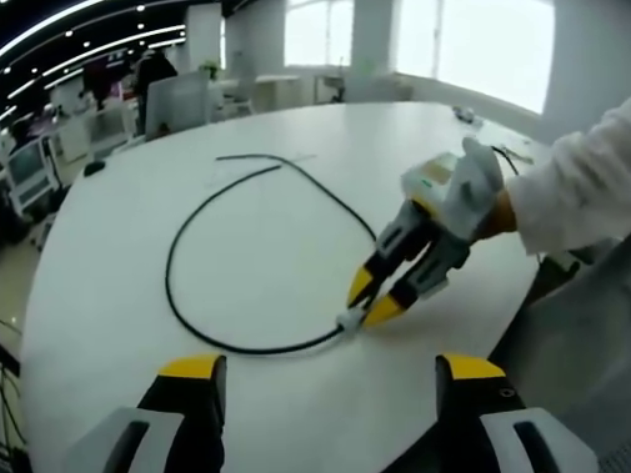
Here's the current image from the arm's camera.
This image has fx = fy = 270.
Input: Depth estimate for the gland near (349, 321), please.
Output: 0.26 m
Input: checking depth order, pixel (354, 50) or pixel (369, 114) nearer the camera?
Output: pixel (369, 114)
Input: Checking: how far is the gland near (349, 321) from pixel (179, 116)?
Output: 1.52 m
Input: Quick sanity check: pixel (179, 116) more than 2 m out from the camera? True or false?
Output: false
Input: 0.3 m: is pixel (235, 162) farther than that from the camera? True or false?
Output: true
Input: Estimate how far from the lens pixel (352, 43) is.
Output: 2.69 m
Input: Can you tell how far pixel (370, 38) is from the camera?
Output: 2.47 m
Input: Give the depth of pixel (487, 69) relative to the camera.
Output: 1.66 m
